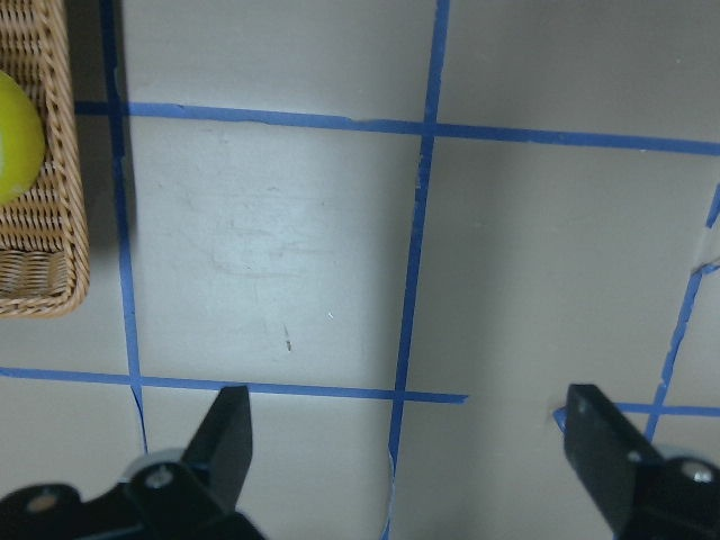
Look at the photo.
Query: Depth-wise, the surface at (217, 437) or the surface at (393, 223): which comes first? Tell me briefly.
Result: The surface at (217, 437) is in front.
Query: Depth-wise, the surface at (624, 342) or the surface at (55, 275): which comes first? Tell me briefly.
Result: The surface at (55, 275) is in front.
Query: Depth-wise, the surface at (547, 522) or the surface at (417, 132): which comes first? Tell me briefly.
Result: The surface at (417, 132) is in front.
